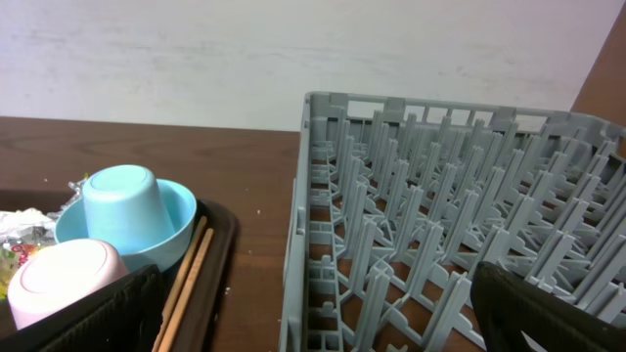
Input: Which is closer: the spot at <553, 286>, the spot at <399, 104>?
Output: Comparing the spot at <553, 286> with the spot at <399, 104>, the nearer to the camera is the spot at <553, 286>.
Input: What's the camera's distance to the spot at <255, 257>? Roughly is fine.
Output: The camera sees the spot at <255, 257> at a depth of 328 millimeters.
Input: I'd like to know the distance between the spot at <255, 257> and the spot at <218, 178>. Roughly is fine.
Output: The spot at <255, 257> and the spot at <218, 178> are 168 millimeters apart.
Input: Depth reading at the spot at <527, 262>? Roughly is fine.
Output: The distance between the lens and the spot at <527, 262> is 323 millimeters.
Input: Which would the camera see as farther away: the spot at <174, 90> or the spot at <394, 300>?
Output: From the camera's viewpoint, the farther of the spot at <174, 90> and the spot at <394, 300> is the spot at <174, 90>.
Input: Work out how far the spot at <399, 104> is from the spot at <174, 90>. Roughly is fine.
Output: The 3D distance between the spot at <399, 104> and the spot at <174, 90> comes to 393 millimeters.
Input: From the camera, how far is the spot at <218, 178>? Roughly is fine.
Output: From the lens, the spot at <218, 178> is about 455 millimeters away.
